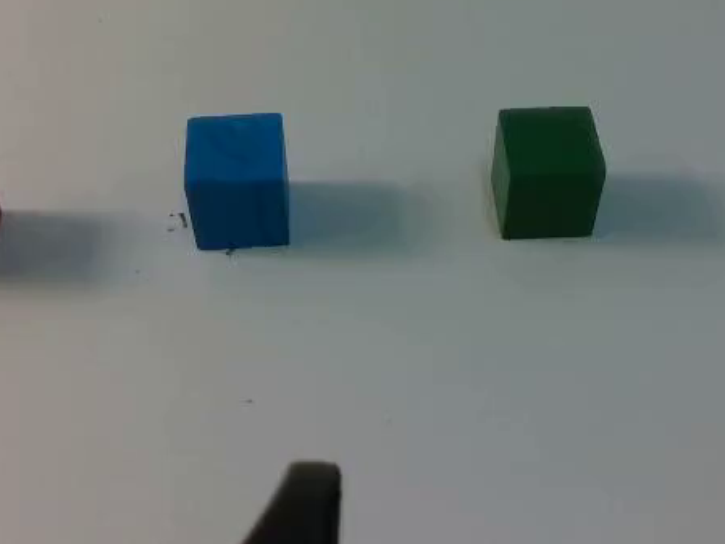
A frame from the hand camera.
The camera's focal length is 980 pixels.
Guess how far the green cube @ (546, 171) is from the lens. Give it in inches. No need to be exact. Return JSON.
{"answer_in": 19}

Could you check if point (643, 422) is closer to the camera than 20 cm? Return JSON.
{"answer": false}

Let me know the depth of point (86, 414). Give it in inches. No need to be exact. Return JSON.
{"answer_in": 18}

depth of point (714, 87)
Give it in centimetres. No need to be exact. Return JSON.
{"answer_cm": 61}

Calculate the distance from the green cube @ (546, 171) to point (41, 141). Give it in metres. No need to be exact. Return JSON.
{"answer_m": 0.30}

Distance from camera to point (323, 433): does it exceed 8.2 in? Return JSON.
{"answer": true}

